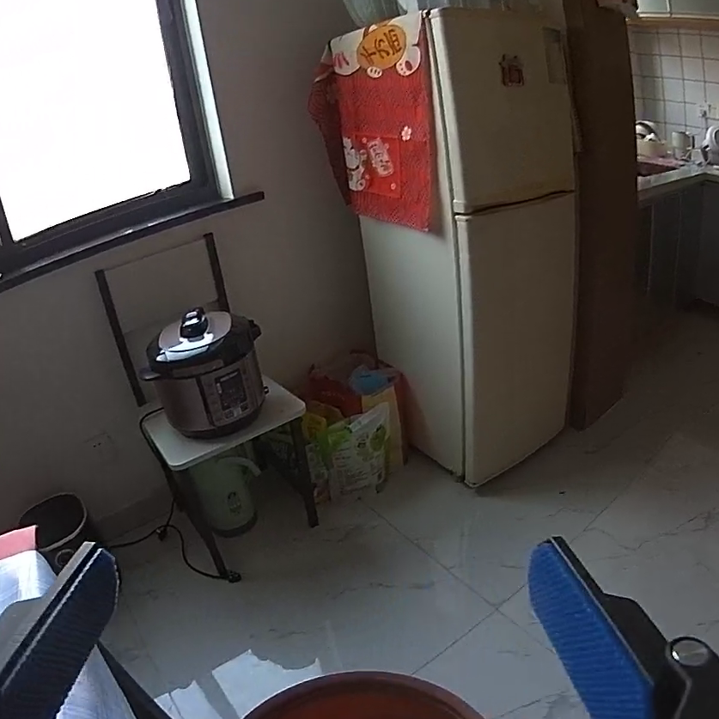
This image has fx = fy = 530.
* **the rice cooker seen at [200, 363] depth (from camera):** 3.9 ft
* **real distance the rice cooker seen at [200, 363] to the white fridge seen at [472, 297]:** 2.2 ft
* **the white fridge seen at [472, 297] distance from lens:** 4.1 ft
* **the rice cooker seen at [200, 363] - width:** 0.9 ft
